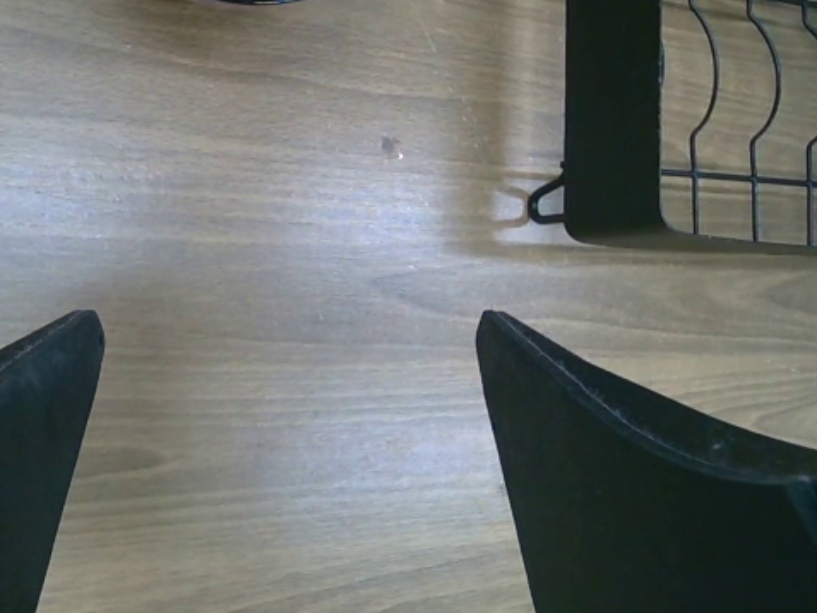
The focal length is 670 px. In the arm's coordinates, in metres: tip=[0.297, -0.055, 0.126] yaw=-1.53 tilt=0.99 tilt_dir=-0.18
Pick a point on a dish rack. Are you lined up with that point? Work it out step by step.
Dish rack: at (713, 130)
Spot straight below the gripper: (208, 315)
Error right in the picture ≈ 0.251 m
Error up in the picture ≈ 0.088 m
Picture right, in the arm's axes = (cos(yaw), sin(yaw)) = (cos(-1.53), sin(-1.53)) = (0.041, -0.999)
Picture up, in the arm's axes = (-sin(yaw), cos(yaw)) = (0.999, 0.041)
Move = error right × picture right + error up × picture up = 0.251 × (0.041, -0.999) + 0.088 × (0.999, 0.041) = (0.098, -0.247) m
Goal = tip + move = (0.297, -0.055) + (0.098, -0.247) = (0.395, -0.302) m
Length of the move = √(0.098² + (-0.247)²) = 0.266 m
Lined up (within 0.02 m)? 0.266 ≥ 0.02, so no
